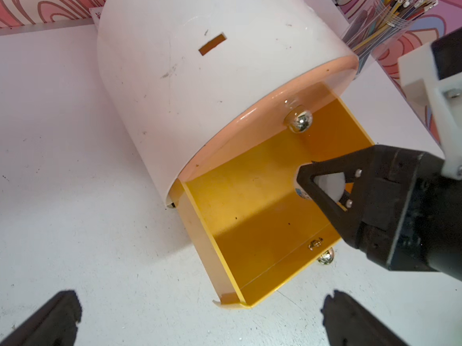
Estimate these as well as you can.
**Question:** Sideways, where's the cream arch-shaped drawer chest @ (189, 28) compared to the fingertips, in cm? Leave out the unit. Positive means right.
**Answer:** -0.8

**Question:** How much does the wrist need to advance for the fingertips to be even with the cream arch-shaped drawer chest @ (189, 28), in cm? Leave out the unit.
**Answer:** 16.5

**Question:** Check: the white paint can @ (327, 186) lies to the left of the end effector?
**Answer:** Nope.

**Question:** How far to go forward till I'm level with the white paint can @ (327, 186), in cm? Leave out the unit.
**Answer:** 13.4

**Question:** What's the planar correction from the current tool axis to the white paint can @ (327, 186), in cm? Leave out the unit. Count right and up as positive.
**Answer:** 11.1, -3.7

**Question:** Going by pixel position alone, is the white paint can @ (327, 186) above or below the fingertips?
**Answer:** Above.

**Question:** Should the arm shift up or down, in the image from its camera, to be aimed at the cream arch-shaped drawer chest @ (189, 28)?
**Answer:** up

